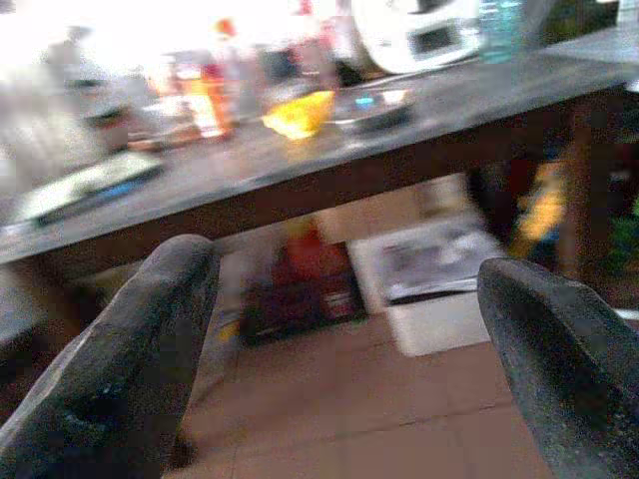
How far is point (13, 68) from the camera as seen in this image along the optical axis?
44.20 inches

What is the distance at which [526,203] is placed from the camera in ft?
3.52

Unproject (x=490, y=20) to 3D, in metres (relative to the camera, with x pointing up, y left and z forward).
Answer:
(0.446, -0.343, 0.831)

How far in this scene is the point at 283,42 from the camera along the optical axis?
1133mm

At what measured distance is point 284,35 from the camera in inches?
45.19

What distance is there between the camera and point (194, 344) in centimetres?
8.5

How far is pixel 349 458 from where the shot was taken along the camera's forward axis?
95.0 cm

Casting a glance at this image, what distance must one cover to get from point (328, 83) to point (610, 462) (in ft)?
3.70

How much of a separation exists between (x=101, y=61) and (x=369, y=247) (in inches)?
36.92

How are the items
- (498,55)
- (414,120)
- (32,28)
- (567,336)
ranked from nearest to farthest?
(567,336) < (414,120) < (498,55) < (32,28)

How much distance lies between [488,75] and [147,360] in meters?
0.86

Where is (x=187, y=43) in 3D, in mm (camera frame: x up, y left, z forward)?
(549, 388, 1144)

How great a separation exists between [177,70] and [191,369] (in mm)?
1220

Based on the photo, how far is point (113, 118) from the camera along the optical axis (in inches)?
44.17

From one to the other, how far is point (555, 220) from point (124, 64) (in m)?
1.26

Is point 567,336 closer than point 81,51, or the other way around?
point 567,336

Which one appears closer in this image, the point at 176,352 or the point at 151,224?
the point at 176,352

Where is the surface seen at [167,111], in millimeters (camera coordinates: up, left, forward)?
(320, 400, 1029)

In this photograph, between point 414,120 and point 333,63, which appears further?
point 333,63

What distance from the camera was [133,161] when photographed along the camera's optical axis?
942mm

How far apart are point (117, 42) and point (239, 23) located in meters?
0.34

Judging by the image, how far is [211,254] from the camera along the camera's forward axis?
0.10m

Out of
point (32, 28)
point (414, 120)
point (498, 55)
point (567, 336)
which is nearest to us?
point (567, 336)
